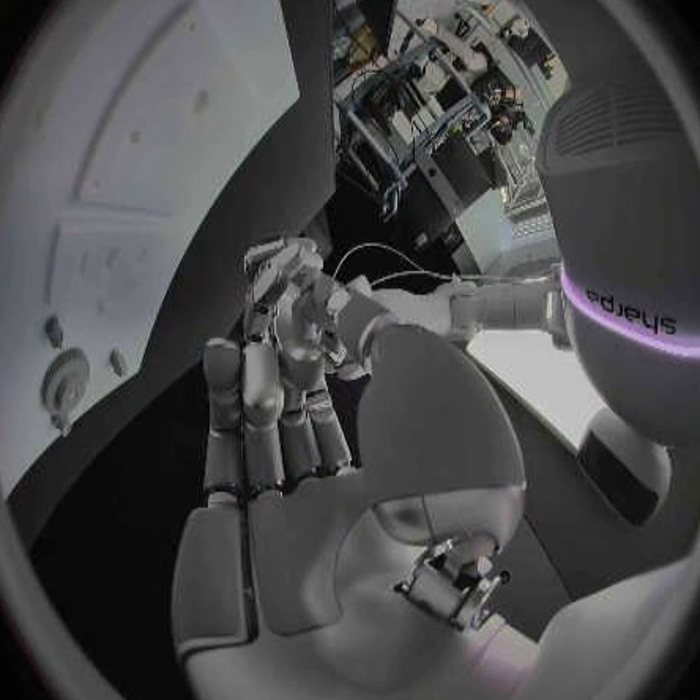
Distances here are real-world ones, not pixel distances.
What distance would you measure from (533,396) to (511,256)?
202.5cm

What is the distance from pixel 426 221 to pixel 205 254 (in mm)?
1157

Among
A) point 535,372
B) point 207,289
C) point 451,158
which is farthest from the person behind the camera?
point 535,372

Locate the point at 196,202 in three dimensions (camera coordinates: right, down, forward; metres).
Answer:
(-0.155, -0.118, 0.160)

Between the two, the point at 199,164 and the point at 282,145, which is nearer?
the point at 199,164

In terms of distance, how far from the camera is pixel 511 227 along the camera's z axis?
7.942ft

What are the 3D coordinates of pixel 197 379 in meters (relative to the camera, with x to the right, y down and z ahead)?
(-0.713, 0.110, 0.840)

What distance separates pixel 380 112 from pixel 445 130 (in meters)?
0.34

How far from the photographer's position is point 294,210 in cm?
43.5

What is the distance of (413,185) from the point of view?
1025mm

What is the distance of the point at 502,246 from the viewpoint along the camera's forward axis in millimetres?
2584

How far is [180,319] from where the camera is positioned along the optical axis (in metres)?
0.29

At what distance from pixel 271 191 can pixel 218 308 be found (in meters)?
0.27

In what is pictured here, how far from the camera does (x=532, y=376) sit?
1.49m

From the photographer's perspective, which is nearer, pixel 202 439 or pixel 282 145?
pixel 282 145

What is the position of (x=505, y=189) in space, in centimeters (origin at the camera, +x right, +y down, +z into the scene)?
(227.5, -189.5, 225.9)

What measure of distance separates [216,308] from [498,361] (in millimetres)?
2395

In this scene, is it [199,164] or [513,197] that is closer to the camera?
[199,164]

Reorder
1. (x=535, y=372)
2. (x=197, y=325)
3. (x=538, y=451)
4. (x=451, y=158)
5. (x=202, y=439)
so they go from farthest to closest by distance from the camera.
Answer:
(x=535, y=372) → (x=538, y=451) → (x=451, y=158) → (x=202, y=439) → (x=197, y=325)

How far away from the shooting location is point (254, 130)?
0.506ft

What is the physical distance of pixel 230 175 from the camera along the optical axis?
0.590 feet

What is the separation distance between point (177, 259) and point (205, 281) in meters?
0.12

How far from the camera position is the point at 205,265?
0.27m
